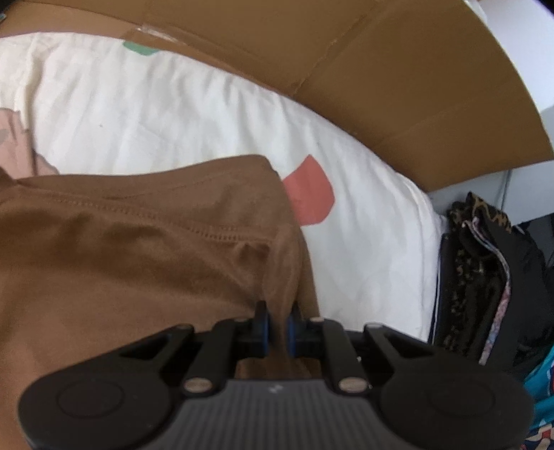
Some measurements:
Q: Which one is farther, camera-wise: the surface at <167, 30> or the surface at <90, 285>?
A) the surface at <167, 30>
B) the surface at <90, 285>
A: A
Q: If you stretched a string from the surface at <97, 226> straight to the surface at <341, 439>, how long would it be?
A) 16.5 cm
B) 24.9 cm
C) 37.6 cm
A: A
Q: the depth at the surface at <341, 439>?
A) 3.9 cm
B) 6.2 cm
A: A
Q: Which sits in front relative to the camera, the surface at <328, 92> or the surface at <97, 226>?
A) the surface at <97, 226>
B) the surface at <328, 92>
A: A
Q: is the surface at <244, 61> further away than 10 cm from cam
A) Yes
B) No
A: A
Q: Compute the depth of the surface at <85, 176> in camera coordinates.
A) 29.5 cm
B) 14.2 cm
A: B
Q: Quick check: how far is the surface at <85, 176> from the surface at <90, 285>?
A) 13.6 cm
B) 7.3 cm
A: B
